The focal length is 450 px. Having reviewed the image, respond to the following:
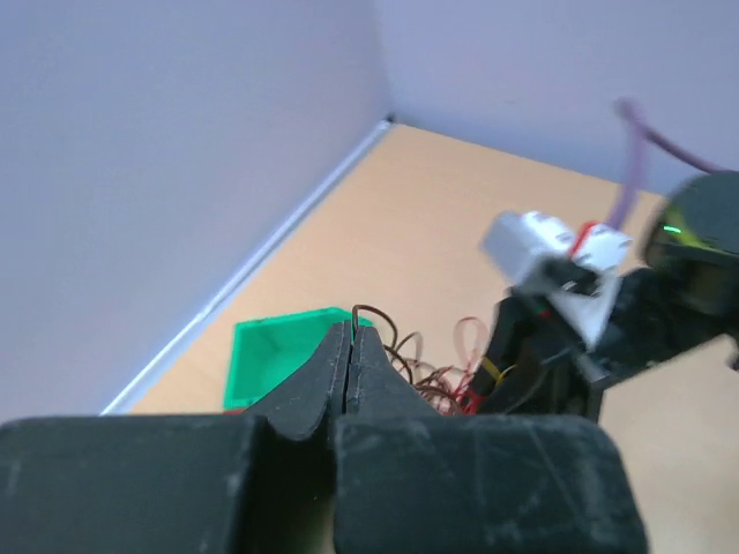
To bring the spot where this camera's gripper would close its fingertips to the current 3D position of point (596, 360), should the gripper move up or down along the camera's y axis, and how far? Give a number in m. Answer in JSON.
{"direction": "down", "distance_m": 0.027}

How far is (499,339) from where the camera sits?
28.8 centimetres

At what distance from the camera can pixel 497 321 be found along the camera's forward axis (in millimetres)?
289

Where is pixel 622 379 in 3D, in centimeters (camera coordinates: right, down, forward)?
(15.4, 5.9, 27.6)

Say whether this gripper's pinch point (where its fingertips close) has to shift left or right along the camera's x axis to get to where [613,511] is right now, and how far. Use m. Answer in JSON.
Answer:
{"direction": "right", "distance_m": 0.022}

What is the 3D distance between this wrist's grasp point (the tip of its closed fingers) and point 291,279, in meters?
0.60

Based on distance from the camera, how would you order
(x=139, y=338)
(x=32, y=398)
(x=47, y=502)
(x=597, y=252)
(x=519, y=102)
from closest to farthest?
(x=47, y=502) → (x=597, y=252) → (x=32, y=398) → (x=139, y=338) → (x=519, y=102)

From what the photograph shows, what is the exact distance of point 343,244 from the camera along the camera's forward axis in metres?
0.76

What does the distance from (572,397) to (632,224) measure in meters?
0.49

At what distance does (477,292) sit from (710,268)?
428mm

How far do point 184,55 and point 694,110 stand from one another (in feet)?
2.17

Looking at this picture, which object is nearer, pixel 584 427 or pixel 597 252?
pixel 584 427

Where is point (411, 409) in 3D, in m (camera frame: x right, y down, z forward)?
(0.007, 0.022, 0.080)

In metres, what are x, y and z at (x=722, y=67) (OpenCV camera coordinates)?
(0.426, -0.263, 0.546)

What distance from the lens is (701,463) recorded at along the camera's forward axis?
18.70 inches

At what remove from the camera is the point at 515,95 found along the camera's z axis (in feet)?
2.42

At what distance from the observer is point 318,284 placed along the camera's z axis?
71.7 centimetres

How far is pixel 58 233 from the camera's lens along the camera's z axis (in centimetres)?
51.2

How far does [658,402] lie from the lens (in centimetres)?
51.7

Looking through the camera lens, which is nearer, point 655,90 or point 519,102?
point 655,90

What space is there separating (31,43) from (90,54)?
5.1cm

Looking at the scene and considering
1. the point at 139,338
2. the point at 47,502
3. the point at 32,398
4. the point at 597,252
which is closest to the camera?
the point at 47,502

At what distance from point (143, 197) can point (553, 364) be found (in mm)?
536

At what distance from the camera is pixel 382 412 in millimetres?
78

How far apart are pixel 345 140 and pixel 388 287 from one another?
0.34 metres

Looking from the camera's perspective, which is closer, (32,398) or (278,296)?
(32,398)

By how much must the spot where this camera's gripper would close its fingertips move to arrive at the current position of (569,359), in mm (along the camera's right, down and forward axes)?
(118, 27, 106)
